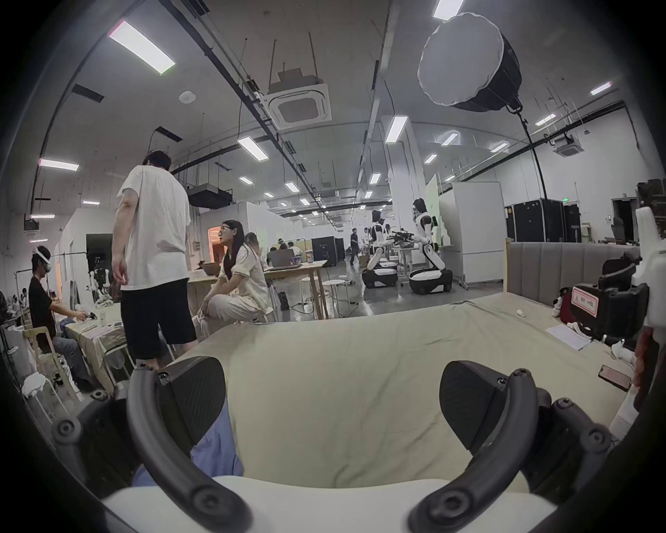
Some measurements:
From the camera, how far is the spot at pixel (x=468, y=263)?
around 2.791 meters

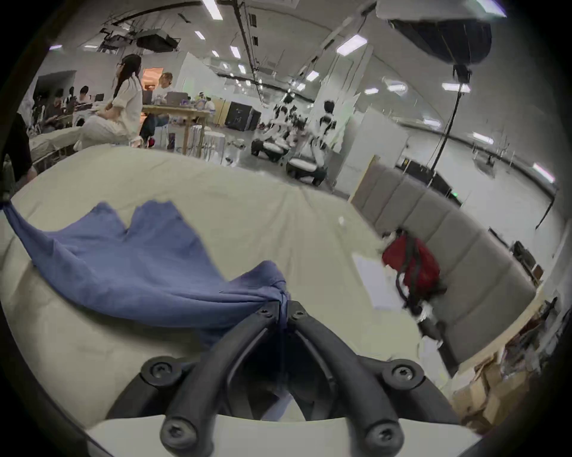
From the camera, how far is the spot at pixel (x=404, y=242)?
around 0.530 meters

